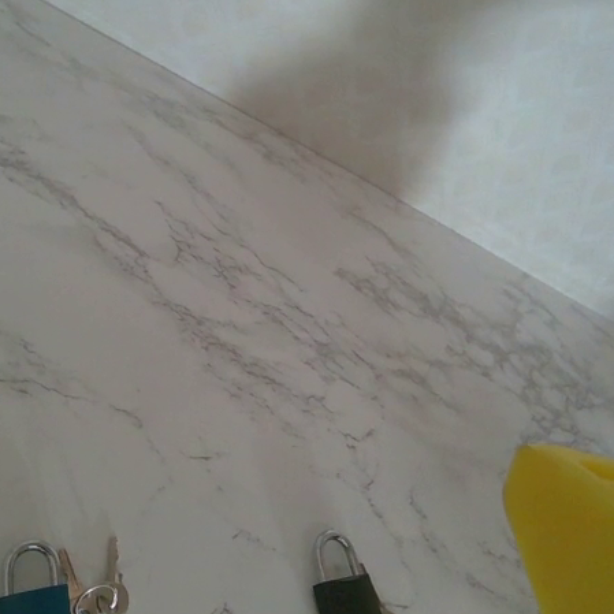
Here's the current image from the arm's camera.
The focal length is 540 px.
depth of the blue padlock	185 mm.
depth of the dark lock at pixel (349, 606)	245 mm.
the dark lock at pixel (349, 606) horizontal side vs hand	Right.
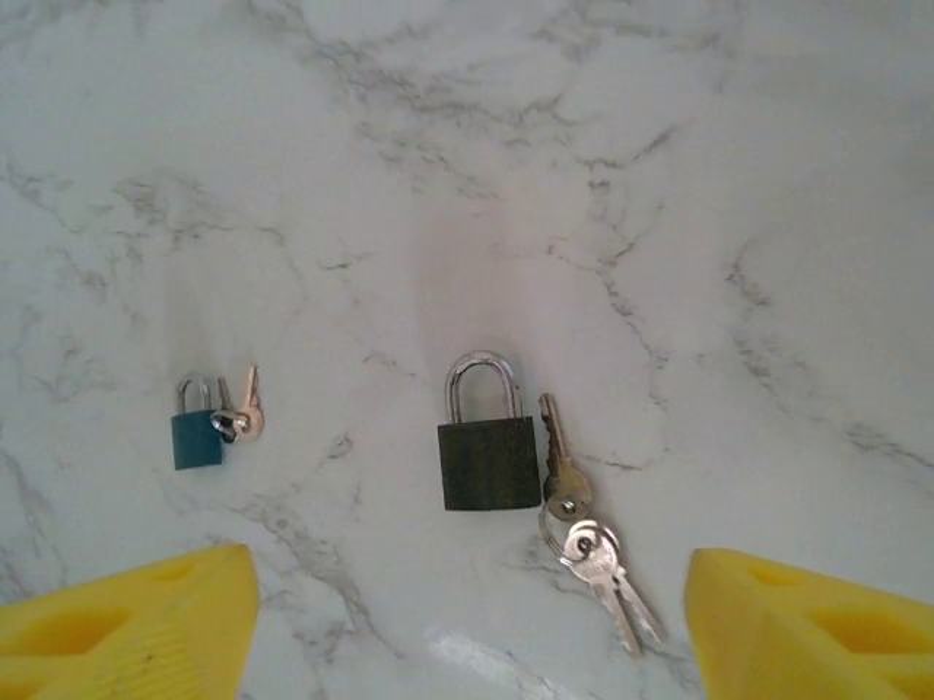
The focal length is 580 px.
depth of the silver key at pixel (591, 546)	173 mm.
depth of the black padlock at pixel (488, 455)	179 mm.
the silver key at pixel (591, 546) horizontal side vs hand	Right.
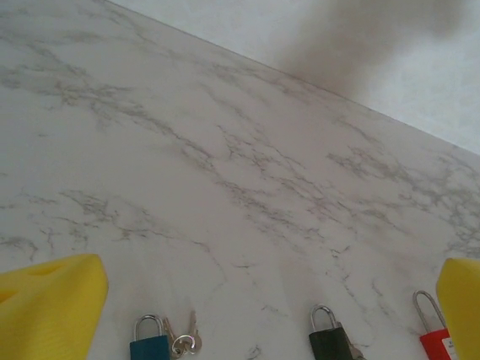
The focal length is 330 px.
depth of the red padlock	309 mm.
the red padlock horizontal side vs hand	Right.
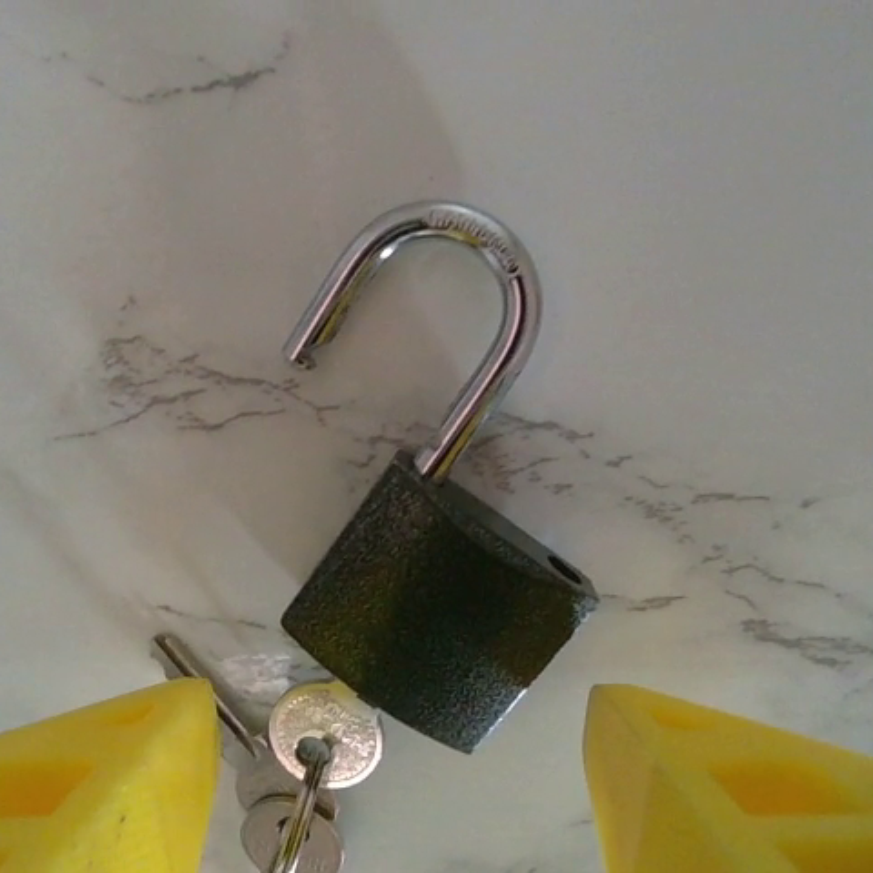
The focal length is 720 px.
depth of the dark grey padlock	89 mm.
the small key at pixel (319, 710) horizontal side vs hand	Left.
